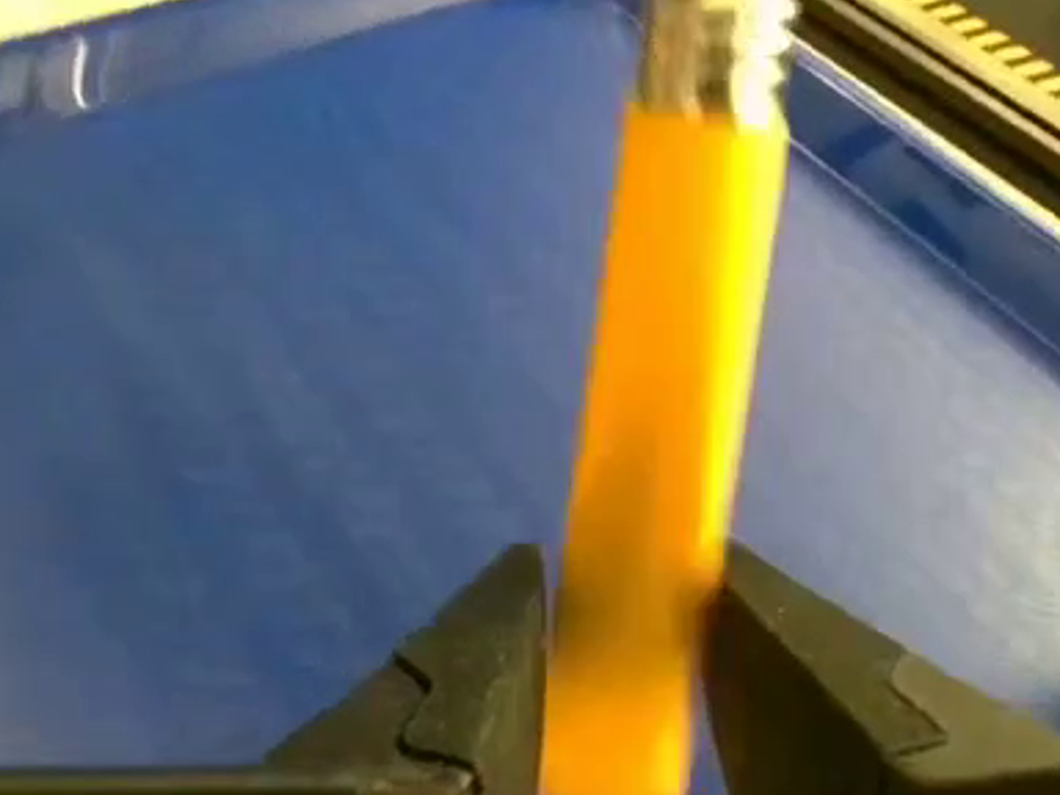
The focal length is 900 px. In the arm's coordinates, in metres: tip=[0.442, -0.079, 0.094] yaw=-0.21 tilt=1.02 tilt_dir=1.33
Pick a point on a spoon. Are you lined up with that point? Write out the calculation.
Spoon: pixel (669, 396)
Spot straight below the gripper: (628, 573)
Gap right in the image ~ 0.001 m
Gap up in the image ~ 0.006 m
Image right, in the arm's axes = (cos(yaw), sin(yaw)) = (cos(-0.21), sin(-0.21)) = (0.978, -0.208)
Image up, in the arm's axes = (-sin(yaw), cos(yaw)) = (0.208, 0.978)
Move = gap right * image right + gap up * image up = 0.001 * (0.978, -0.208) + 0.006 * (0.208, 0.978) = (0.002, 0.006) m
Target = tip + move = (0.442, -0.079) + (0.002, 0.006) = (0.444, -0.073) m
Length of the move = sqrt(0.002**2 + 0.006**2) = 0.006 m
Lined up (within 0.02 m)? 0.006 < 0.02, so yes
